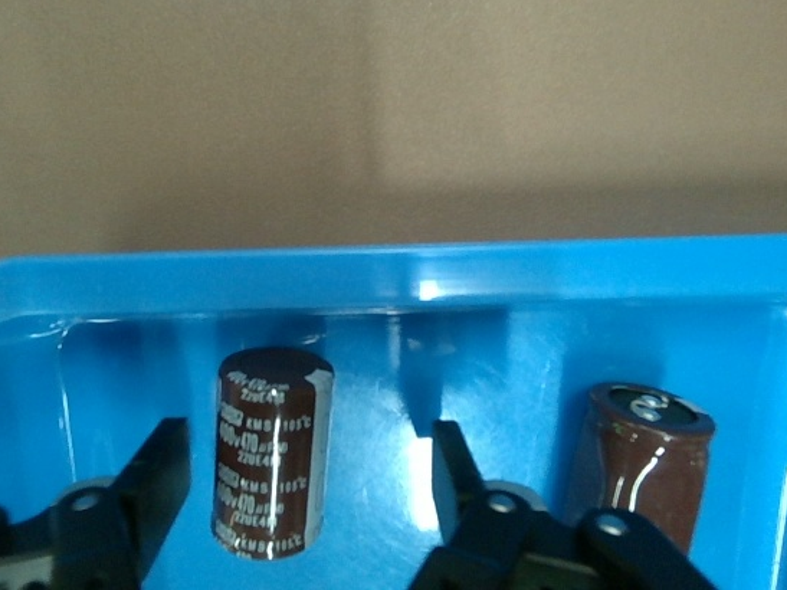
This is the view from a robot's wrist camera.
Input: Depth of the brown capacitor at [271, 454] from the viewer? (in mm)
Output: roughly 131 mm
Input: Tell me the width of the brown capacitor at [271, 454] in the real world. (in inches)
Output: roughly 1.1 in
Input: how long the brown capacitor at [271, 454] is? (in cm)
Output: roughly 5.2 cm
